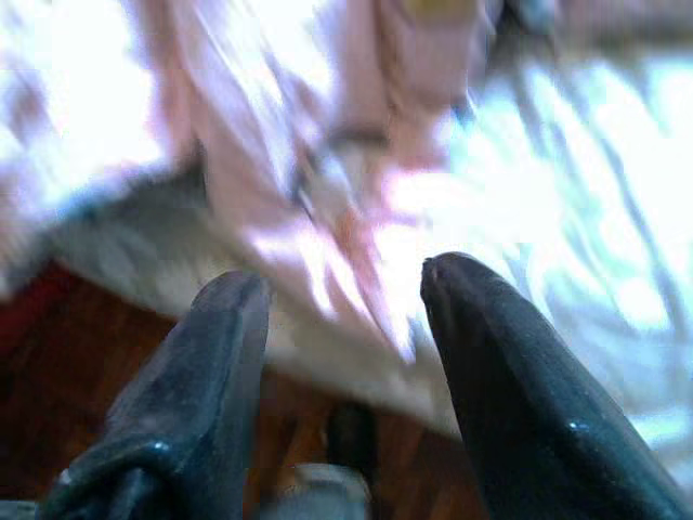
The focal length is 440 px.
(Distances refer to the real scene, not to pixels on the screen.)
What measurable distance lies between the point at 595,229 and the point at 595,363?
0.255ft

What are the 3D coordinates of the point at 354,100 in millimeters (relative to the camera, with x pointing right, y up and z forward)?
(8, 84, 233)

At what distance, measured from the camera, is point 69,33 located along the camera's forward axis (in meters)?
0.217

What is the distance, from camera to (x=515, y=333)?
0.215 ft

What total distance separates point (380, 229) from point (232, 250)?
90 mm

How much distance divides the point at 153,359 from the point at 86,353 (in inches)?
36.66

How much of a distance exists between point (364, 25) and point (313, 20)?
25 millimetres

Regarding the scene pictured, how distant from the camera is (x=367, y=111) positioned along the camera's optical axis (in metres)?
0.235

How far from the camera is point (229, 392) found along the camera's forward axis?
0.062 m

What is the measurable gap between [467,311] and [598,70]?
242 millimetres

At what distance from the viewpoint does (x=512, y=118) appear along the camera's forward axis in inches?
9.92

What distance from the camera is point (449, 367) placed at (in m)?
0.092

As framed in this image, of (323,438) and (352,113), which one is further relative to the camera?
(323,438)

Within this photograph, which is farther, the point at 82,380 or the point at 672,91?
the point at 82,380

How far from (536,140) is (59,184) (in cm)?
26.0

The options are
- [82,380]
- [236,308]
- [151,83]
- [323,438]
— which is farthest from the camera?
[82,380]

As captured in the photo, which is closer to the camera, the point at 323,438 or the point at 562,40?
the point at 562,40

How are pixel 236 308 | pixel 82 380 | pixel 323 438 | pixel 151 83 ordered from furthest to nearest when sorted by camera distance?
pixel 82 380 > pixel 323 438 > pixel 151 83 > pixel 236 308

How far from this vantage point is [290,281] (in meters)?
0.248

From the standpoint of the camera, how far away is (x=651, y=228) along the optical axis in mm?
240

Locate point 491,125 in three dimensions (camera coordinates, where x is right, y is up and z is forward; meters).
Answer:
(0.089, 0.077, 0.253)

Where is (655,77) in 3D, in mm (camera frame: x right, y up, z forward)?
(182, 102, 245)

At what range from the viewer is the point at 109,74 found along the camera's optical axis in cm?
22.2
